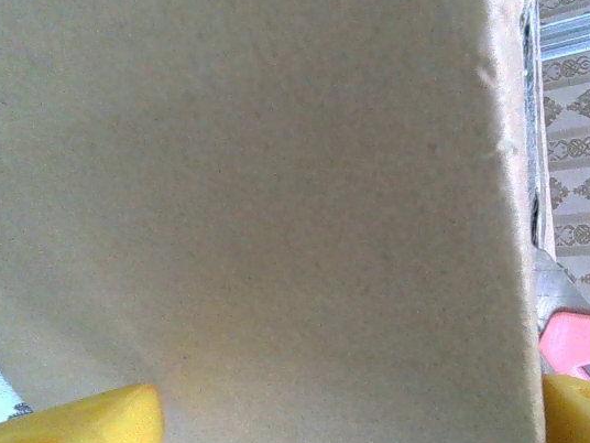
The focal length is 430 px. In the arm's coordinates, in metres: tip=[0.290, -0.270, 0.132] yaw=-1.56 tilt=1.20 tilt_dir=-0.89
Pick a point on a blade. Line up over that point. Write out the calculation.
Blade: at (557, 293)
Where the gripper would land: (341, 401)
Gap right in the picture ≈ 0.051 m
Gap up in the picture ≈ 0.023 m
Picture right, in the arm's axes = (cos(yaw), sin(yaw)) = (cos(-1.56), sin(-1.56)) = (0.011, -1.000)
Picture up, in the arm's axes = (-sin(yaw), cos(yaw)) = (1.000, 0.011)
Move = gap right · picture right + gap up · picture up = 0.051 · (0.011, -1.000) + 0.023 · (1.000, 0.011) = (0.024, -0.051) m
Goal = tip + move = (0.290, -0.270) + (0.024, -0.051) = (0.314, -0.321) m
Length of the move = √(0.024² + (-0.051)²) = 0.056 m
Lined up already (within 0.02 m)? 0.056 ≥ 0.02, so no
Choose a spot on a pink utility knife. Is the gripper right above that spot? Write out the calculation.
Pink utility knife: at (585, 343)
Where the gripper would land: (341, 401)
Gap right in the picture ≈ 0.055 m
Gap up in the picture ≈ 0.009 m
Picture right, in the arm's axes = (cos(yaw), sin(yaw)) = (cos(-1.56), sin(-1.56)) = (0.011, -1.000)
Picture up, in the arm's axes = (-sin(yaw), cos(yaw)) = (1.000, 0.011)
Move = gap right · picture right + gap up · picture up = 0.055 · (0.011, -1.000) + 0.009 · (1.000, 0.011) = (0.010, -0.055) m
Goal = tip + move = (0.290, -0.270) + (0.010, -0.055) = (0.300, -0.325) m
Length of the move = √(0.010² + (-0.055)²) = 0.056 m
Lined up (within 0.02 m)? 0.056 ≥ 0.02, so no
